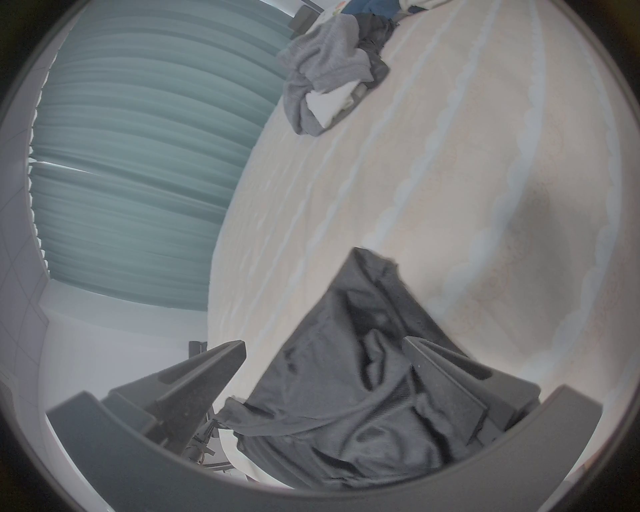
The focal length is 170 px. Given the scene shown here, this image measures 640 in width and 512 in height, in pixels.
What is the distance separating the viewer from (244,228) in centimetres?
55.1

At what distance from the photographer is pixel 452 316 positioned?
9.2 centimetres

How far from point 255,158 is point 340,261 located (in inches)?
32.85

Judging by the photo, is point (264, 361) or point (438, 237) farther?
point (264, 361)

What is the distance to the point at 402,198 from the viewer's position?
13.7 cm

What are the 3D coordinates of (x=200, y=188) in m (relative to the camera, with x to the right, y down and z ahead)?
(-1.022, -0.580, 1.239)

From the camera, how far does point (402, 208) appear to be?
0.135 m

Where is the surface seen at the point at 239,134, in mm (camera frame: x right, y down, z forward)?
(-627, -947, 1095)

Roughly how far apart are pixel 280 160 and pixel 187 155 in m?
1.241

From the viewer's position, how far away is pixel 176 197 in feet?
3.891

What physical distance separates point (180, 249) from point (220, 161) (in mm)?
1010

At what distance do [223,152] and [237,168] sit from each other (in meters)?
0.178

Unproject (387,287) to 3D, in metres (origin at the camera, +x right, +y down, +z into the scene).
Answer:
(0.053, 0.024, 0.128)

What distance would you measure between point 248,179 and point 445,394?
0.905m

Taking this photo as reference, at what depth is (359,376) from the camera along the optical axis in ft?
0.355

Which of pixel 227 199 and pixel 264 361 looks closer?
pixel 264 361

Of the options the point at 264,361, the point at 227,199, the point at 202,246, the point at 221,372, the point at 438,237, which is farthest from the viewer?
the point at 202,246

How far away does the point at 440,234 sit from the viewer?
4.26 inches

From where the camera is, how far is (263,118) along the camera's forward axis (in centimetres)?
108.4

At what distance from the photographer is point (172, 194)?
1.154 m

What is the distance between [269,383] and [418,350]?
23.6cm

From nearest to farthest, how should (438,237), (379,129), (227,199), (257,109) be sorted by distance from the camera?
(438,237) → (379,129) → (257,109) → (227,199)

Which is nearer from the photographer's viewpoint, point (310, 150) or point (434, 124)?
point (434, 124)
